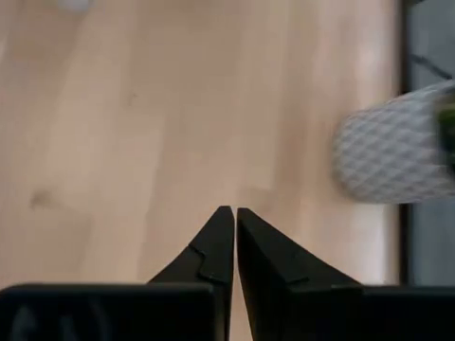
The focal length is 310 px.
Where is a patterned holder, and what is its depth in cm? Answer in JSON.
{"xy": [390, 160], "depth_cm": 33.6}
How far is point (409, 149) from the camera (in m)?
0.317
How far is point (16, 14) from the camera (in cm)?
25.3
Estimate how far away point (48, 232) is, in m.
0.241
